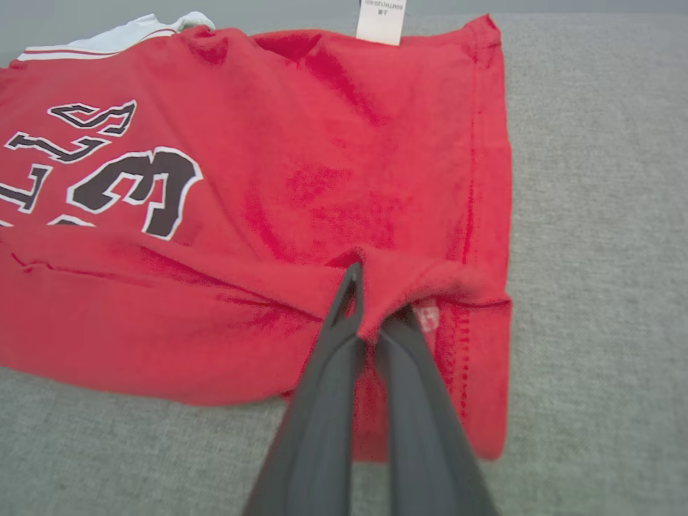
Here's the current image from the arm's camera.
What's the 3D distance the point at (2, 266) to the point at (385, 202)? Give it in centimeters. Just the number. 16.0
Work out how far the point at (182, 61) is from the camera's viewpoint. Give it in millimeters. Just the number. 232
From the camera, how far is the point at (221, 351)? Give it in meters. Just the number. 0.119
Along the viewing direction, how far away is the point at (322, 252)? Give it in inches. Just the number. 5.3
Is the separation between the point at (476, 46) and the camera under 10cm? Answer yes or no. No
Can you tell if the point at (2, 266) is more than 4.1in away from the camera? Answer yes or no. Yes
